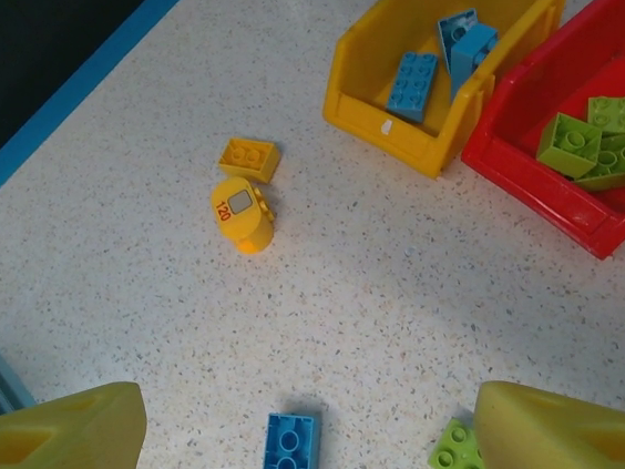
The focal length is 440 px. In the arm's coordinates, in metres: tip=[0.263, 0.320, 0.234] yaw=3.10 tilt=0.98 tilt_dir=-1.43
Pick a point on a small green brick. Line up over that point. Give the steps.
Small green brick: pixel (457, 457)
Where the gripper would land: (398, 451)
Error right in the image ≈ 0.036 m
Error up in the image ≈ -0.004 m
Image right, in the arm's axes = (cos(yaw), sin(yaw)) = (cos(3.10), sin(3.10)) = (-0.999, 0.042)
Image up, in the arm's axes = (-sin(yaw), cos(yaw)) = (-0.042, -0.999)
Move = error right × image right + error up × image up = 0.036 × (-0.999, 0.042) + (-0.004) × (-0.042, -0.999) = (-0.036, 0.006) m
New position = tip + move = (0.263, 0.320) + (-0.036, 0.006) = (0.227, 0.326) m
Length of the move = √((-0.036)² + 0.006²) = 0.036 m
Lined up to begin with (within 0.02 m)? 0.036 ≥ 0.02, so no
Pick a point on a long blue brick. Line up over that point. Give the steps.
Long blue brick: pixel (289, 459)
Where the gripper would land: (398, 451)
Error right in the image ≈ -0.067 m
Error up in the image ≈ -0.005 m
Image right, in the arm's axes = (cos(yaw), sin(yaw)) = (cos(3.10), sin(3.10)) = (-0.999, 0.042)
Image up, in the arm's axes = (-sin(yaw), cos(yaw)) = (-0.042, -0.999)
Move = error right × image right + error up × image up = -0.067 × (-0.999, 0.042) + (-0.005) × (-0.042, -0.999) = (0.067, 0.002) m
New position = tip + move = (0.263, 0.320) + (0.067, 0.002) = (0.330, 0.322) m
Length of the move = √(0.067² + 0.002²) = 0.067 m
Lined up to begin with (within 0.02 m)? 0.067 ≥ 0.02, so no
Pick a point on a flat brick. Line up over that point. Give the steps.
Flat brick: pixel (247, 157)
Where the gripper would land: (398, 451)
Error right in the image ≈ -0.107 m
Error up in the image ≈ 0.243 m
Image right, in the arm's axes = (cos(yaw), sin(yaw)) = (cos(3.10), sin(3.10)) = (-0.999, 0.042)
Image up, in the arm's axes = (-sin(yaw), cos(yaw)) = (-0.042, -0.999)
Move = error right × image right + error up × image up = -0.107 × (-0.999, 0.042) + 0.243 × (-0.042, -0.999) = (0.097, -0.247) m
New position = tip + move = (0.263, 0.320) + (0.097, -0.247) = (0.360, 0.073) m
Length of the move = √(0.097² + (-0.247)²) = 0.265 m
Lined up to begin with (within 0.02 m)? 0.265 ≥ 0.02, so no
